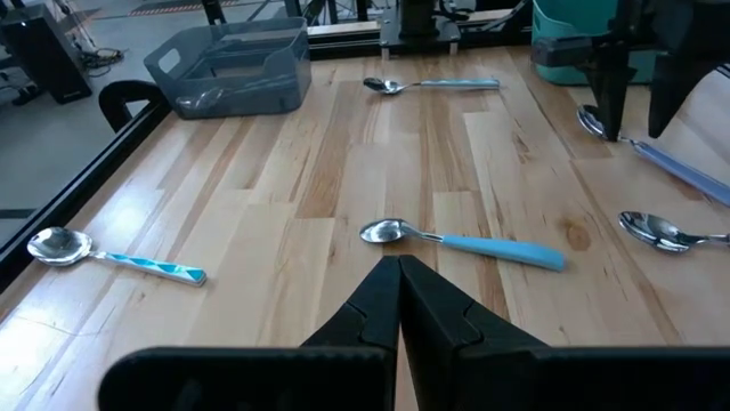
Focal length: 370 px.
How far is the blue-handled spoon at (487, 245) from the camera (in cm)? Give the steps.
Physical size: about 15.6 cm
Edge pixels: (363, 227), (563, 257)
Apparent size = sqrt((563 - 363)^2 + (257 - 227)^2) = 202 px
Distance = focal length * physical size / apparent size = 370 * 15.6 / 202 = 28.6 cm
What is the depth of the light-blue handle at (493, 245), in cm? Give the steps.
Physical size: about 8.6 cm
Edge pixels: (447, 235), (563, 261)
Apparent size = sqrt((563 - 447)^2 + (261 - 235)^2) = 119 px
Distance = focal length * physical size / apparent size = 370 * 8.6 / 119 = 26.7 cm
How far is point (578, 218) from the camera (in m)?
0.303
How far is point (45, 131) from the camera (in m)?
2.588
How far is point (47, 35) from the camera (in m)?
2.710
